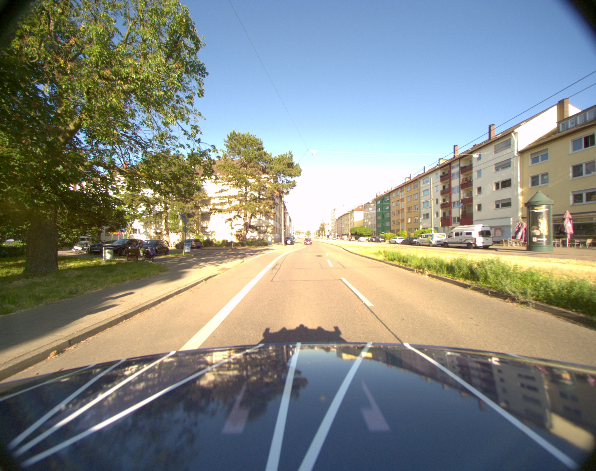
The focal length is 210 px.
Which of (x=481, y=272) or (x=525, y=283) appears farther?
(x=481, y=272)

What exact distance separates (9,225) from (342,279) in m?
20.4

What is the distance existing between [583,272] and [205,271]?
14674 millimetres

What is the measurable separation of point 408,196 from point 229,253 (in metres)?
51.9

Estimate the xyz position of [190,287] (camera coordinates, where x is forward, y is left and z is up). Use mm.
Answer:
(6854, 3543, -1634)

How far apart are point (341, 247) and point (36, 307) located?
25110 millimetres

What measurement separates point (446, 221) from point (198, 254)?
4495 centimetres

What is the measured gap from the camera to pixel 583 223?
2532 centimetres

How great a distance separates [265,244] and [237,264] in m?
22.8

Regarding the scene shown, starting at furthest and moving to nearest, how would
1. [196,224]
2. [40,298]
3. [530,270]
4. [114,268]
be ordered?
[196,224]
[114,268]
[530,270]
[40,298]

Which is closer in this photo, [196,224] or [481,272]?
[481,272]

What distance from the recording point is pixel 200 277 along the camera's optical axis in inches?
338

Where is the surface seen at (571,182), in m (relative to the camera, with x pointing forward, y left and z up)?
(22.97, -29.86, 6.05)

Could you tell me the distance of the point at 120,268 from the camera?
1017cm

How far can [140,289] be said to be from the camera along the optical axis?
6.57 m

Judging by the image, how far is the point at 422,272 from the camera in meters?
7.85

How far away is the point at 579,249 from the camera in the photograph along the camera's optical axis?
19485mm

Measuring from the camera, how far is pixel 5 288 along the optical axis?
6.44 metres

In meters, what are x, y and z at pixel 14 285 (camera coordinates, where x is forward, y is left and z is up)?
(6.84, 9.30, -1.55)

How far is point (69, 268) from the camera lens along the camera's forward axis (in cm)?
1012

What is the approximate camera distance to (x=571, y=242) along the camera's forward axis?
21862 millimetres

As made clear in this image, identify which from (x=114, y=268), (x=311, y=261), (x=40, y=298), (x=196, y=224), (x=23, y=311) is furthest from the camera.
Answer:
(x=196, y=224)

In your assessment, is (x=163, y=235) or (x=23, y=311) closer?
(x=23, y=311)
